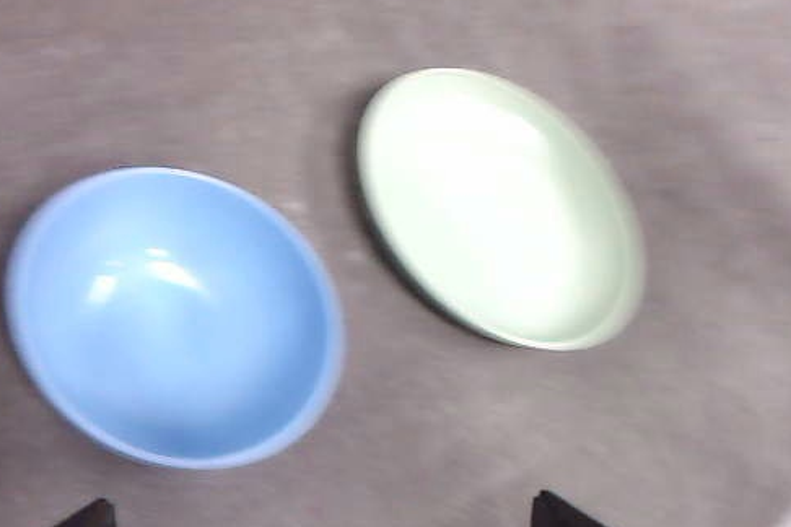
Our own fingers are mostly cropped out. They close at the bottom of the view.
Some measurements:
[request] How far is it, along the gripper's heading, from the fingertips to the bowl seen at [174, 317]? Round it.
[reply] around 0.23 meters
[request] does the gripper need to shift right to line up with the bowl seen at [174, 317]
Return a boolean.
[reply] false
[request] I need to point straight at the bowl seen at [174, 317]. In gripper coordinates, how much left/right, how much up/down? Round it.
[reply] left 0.07 meters, then down 0.04 meters
